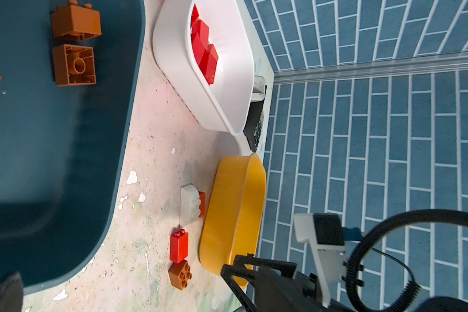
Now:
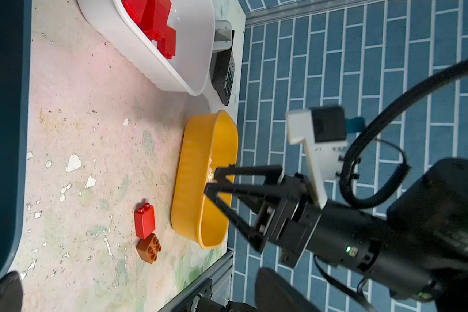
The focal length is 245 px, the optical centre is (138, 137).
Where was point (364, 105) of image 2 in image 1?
[391, 168]
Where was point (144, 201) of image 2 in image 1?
[180, 227]
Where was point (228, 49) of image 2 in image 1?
[261, 101]
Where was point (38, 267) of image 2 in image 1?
[95, 264]
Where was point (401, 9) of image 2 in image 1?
[425, 84]
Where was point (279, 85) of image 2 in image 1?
[305, 140]
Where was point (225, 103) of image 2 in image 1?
[253, 149]
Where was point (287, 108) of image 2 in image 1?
[312, 163]
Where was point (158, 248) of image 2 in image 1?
[189, 276]
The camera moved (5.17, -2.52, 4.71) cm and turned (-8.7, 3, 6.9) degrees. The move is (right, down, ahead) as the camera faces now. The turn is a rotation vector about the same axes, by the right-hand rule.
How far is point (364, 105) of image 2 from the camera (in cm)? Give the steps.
Same point in image 1: (391, 168)
Lens distortion: small
Corrected for the turn = (391, 168) rotated by (8.7, -3, -6.9) degrees = (366, 102)
Disparity in y = 102 - 105 = -3 px, too small to triangulate
Depth by eye: about 66.2 cm
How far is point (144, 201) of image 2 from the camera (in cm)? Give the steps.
Same point in image 1: (180, 227)
Lens distortion: small, but non-square pixels can throw off triangulation
Depth by eye: about 39.5 cm
